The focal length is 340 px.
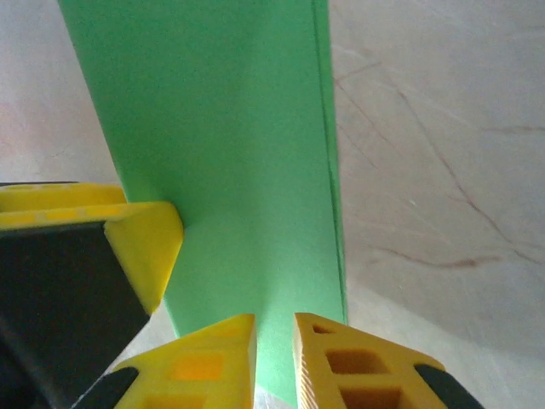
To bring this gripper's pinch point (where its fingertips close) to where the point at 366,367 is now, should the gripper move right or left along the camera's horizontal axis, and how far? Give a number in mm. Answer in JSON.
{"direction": "right", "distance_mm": 20}

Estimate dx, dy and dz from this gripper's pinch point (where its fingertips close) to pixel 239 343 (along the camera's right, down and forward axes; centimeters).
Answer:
(-0.8, -0.5, -2.0)

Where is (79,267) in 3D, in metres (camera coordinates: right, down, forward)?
(-0.053, 0.017, 0.092)

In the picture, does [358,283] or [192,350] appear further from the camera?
[358,283]

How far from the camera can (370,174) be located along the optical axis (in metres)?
0.08

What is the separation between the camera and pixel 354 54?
0.07 m

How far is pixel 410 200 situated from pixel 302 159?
0.03 metres

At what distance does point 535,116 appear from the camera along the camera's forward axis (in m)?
0.06

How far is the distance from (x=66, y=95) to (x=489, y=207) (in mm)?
185

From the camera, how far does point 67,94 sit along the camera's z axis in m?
0.17

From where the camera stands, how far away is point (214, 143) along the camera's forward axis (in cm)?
11.0

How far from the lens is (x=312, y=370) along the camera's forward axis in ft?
0.20

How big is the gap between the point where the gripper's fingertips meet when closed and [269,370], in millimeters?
68

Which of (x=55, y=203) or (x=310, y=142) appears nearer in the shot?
(x=310, y=142)

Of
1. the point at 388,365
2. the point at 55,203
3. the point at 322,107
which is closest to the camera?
the point at 388,365

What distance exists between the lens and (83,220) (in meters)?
0.10

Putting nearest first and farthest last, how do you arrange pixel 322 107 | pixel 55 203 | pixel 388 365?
pixel 388 365
pixel 322 107
pixel 55 203

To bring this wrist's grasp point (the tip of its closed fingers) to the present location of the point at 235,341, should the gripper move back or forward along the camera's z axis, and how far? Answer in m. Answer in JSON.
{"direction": "back", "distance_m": 0.019}

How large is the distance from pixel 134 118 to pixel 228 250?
6.1 centimetres

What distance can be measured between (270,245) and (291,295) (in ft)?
0.07

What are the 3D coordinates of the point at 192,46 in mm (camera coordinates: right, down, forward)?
(-23, -47, 99)

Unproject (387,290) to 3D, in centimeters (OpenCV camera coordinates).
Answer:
(3.4, 2.4, 9.4)

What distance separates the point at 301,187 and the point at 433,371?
0.06 m

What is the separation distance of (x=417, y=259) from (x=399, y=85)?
0.04 meters

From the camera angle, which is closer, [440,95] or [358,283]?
[440,95]

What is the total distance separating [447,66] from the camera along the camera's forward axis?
0.212 ft

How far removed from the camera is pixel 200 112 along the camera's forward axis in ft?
0.35
